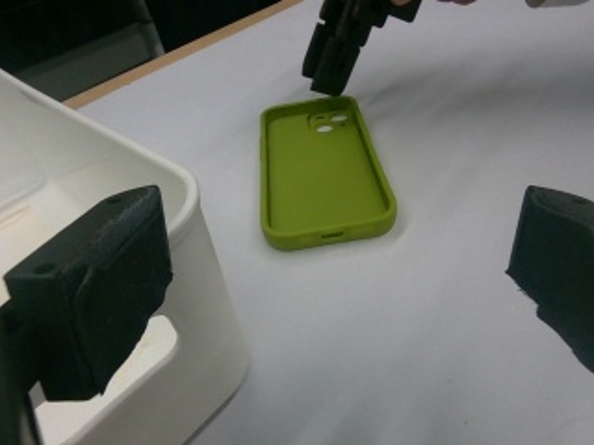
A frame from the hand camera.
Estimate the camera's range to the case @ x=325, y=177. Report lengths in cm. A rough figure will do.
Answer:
26 centimetres
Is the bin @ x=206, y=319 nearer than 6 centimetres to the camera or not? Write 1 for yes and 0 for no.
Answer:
0
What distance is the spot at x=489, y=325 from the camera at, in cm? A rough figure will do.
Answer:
17 centimetres
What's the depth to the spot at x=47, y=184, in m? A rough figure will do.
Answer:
0.30 metres
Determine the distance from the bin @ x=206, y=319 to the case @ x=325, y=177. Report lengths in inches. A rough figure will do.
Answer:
6 inches
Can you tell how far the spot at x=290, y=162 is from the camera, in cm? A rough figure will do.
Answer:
28 centimetres
